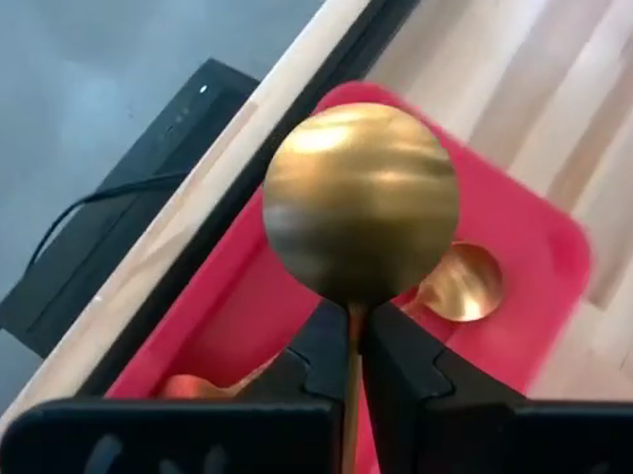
Is the camera closer to the spot at (277, 174) than to the spot at (483, 83)? (Y/N)
Y

am i right that the spot at (177, 335) is further from camera than the spot at (609, 215)
(Y/N)
N

is the spot at (459, 233) further away than 7 in from cam
(Y/N)
Y

distance camera the spot at (497, 38)
About 9.4 in from the camera.

Depth of the spot at (368, 287) from the viewer?
Roughly 3.4 in from the viewpoint.

How far apart are the spot at (609, 215) and the spot at (497, 38) in real space, point to point?
I get 4.5 in.

dist the spot at (368, 287) to the spot at (177, 335)?
The distance is about 5.1 in.

